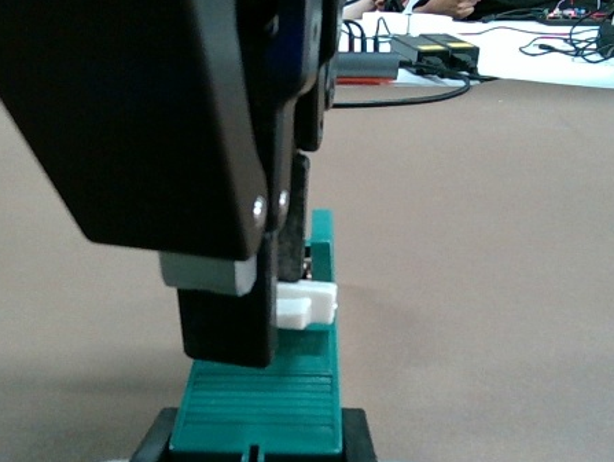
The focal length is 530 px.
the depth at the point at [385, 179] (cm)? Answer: ~35.6 cm
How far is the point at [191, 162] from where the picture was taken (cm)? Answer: ~8.0 cm
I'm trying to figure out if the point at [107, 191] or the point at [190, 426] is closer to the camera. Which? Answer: the point at [107, 191]
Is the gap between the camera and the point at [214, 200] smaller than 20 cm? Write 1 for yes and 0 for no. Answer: 1
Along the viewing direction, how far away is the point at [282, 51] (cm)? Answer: ~9.6 cm
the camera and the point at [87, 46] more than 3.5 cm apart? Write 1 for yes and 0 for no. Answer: 1
